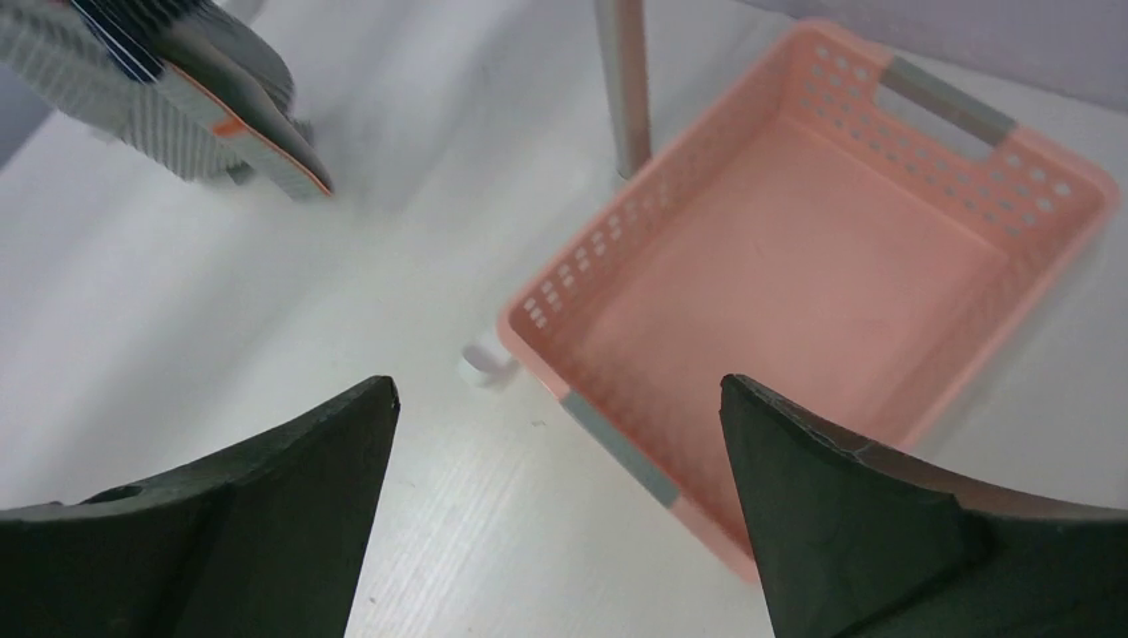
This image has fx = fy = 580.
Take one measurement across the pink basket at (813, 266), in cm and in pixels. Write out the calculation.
True span ≈ 29.5 cm
Edges: (622, 461), (980, 104)
Span in the image = √((980 - 622)² + (461 - 104)²) = 506 px
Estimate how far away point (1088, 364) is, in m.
0.356
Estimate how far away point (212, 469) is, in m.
0.086
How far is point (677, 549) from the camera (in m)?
0.359
